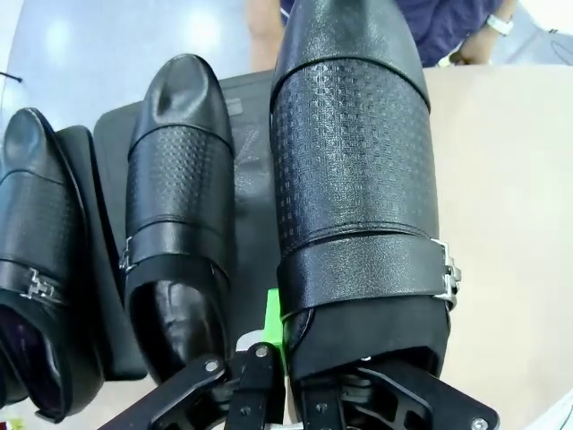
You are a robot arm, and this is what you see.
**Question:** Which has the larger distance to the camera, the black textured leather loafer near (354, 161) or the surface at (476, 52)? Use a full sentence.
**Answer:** As for the black textured leather loafer near (354, 161) and the surface at (476, 52), the farther away is the surface at (476, 52).

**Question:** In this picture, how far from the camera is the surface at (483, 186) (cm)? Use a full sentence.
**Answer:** The camera is separated from the surface at (483, 186) by 39.4 centimeters.

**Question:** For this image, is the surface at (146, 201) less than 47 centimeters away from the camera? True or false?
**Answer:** True

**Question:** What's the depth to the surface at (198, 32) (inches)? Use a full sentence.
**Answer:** The range from the camera to the surface at (198, 32) is 54.2 inches.

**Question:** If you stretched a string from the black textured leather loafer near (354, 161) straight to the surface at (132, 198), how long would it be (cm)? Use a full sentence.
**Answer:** The distance separating the black textured leather loafer near (354, 161) and the surface at (132, 198) is roughly 16.8 centimeters.

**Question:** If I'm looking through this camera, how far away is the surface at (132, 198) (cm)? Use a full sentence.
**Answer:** From the viewpoint of this photo, the surface at (132, 198) is 21.0 centimeters away.

